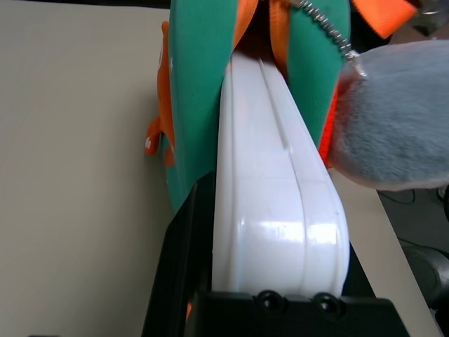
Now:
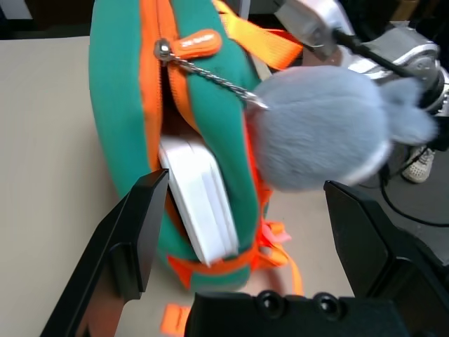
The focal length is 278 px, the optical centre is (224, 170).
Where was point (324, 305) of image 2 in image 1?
on the gripper
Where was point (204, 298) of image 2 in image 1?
on the gripper
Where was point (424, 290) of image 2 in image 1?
on the gripper
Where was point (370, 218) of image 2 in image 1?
on the gripper
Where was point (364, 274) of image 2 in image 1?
on the gripper
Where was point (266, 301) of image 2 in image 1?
on the gripper
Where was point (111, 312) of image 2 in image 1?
on the gripper
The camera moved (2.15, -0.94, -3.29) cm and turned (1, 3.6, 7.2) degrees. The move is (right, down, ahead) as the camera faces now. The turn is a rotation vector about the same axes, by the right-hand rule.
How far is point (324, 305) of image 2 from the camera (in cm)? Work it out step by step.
Same point in image 1: it moves with the camera, so can't triangulate
Depth by eye ≈ 6.2 cm
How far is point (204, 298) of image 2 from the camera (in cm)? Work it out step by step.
Same point in image 1: it moves with the camera, so can't triangulate
Depth by eye ≈ 6.1 cm
